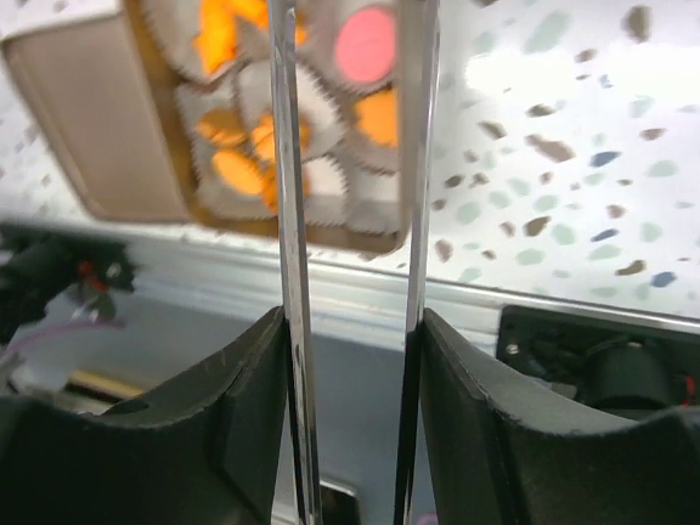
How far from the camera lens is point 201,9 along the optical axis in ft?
1.09

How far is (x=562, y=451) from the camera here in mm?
47

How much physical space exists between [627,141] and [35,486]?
335mm

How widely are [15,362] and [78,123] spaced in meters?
0.56

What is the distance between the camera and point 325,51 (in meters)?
0.31

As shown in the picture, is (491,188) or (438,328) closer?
(438,328)

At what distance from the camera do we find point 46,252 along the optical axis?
543mm

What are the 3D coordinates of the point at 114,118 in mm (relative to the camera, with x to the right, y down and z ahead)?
(-213, -130, 432)

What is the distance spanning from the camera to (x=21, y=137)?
49.6 centimetres

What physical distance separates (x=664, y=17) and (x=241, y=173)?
294 millimetres

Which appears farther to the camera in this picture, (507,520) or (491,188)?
(491,188)

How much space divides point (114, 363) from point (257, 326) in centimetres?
66.5

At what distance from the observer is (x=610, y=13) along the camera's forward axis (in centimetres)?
25.8

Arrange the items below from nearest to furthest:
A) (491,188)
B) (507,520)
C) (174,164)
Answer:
1. (507,520)
2. (491,188)
3. (174,164)

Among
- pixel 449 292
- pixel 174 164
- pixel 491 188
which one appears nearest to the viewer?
pixel 491 188

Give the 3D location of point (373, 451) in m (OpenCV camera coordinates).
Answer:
(0.029, 0.231, 0.582)

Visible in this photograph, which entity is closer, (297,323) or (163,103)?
(297,323)

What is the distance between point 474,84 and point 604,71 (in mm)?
75

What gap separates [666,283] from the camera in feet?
1.10

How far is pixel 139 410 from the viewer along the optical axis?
70mm

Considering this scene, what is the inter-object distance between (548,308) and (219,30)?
320 millimetres

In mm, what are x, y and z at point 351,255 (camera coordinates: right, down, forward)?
(2, -6, 425)

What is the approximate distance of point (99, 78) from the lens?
0.41m
